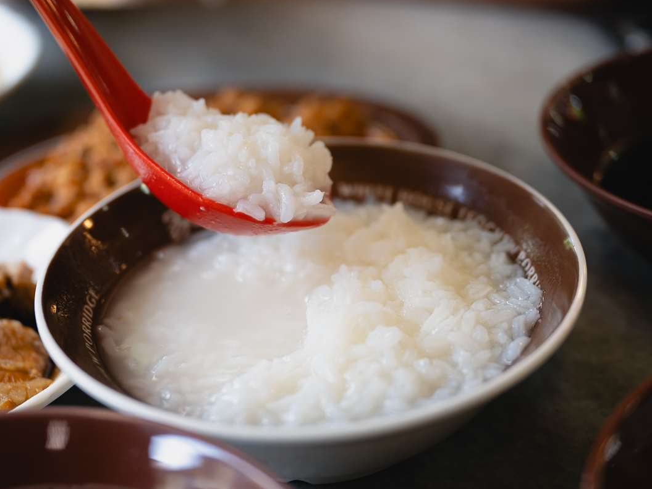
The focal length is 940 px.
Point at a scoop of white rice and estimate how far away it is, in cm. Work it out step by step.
Pixel: (239, 157)
Endpoints: (139, 125), (334, 208)
Span in pixels = √((334 - 139)² + (208 - 125)²) = 212 px
Actual span ≈ 6.2 cm
Depth = focal length · actual span / span in pixels = 940 · 6.2 / 212 = 27.5 cm
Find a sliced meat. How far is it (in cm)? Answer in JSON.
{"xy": [0, 347], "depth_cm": 28.9}
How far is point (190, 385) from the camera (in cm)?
25.6
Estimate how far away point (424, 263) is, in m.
0.276
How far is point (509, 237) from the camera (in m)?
0.289
